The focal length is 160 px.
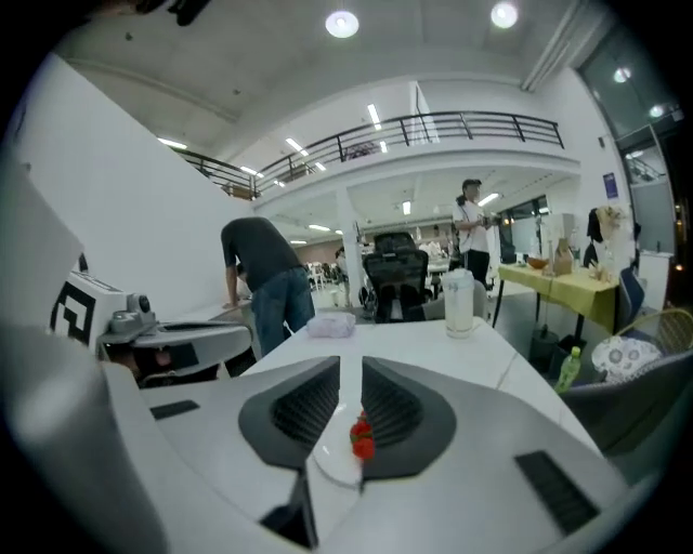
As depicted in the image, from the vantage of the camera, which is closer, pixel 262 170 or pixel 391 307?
pixel 391 307

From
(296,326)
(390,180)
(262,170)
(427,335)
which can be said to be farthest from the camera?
(262,170)

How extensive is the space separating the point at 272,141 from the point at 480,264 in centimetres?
676.7

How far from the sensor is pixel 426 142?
101.44 inches

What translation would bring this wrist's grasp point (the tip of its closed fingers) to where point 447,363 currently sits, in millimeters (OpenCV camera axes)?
(238, 150, 221)

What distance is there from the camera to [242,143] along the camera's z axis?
11.787 ft

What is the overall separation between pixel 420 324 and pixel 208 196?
7.572 ft

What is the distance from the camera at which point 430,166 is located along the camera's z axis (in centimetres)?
243.1

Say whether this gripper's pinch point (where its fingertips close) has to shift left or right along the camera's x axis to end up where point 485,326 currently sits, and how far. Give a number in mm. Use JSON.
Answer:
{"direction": "right", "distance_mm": 449}

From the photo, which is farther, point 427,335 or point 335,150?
point 335,150

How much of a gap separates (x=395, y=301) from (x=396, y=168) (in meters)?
2.609

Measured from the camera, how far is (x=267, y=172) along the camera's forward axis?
3.820 m

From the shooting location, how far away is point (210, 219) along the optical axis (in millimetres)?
1418

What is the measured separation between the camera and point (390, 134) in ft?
8.937

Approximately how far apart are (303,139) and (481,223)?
610.3cm

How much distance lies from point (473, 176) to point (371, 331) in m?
3.950

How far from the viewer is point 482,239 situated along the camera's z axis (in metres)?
1.702

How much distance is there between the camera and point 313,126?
13.381 feet

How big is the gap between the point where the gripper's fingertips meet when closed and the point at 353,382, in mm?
288

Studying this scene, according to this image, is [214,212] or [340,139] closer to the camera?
[214,212]

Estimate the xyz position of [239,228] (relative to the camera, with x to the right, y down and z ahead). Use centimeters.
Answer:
(-77.3, -34.1, 99.8)

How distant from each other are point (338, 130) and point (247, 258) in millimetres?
6022

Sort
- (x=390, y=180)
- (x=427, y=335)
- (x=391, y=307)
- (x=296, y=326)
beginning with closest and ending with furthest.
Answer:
(x=427, y=335)
(x=296, y=326)
(x=391, y=307)
(x=390, y=180)

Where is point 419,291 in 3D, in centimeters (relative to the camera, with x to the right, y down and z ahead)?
(54.2, 11.2, 121.8)

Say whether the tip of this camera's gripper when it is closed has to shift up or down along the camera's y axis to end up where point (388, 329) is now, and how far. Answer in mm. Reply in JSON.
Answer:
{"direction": "down", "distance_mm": 135}

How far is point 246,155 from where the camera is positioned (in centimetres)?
458.3

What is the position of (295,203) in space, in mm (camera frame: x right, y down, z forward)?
(-1234, -1648, 3392)
